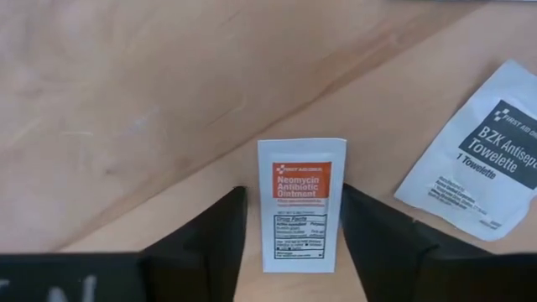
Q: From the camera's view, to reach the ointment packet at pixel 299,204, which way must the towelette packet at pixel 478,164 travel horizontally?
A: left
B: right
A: A
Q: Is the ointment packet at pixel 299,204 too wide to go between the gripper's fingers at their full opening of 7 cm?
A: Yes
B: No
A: B
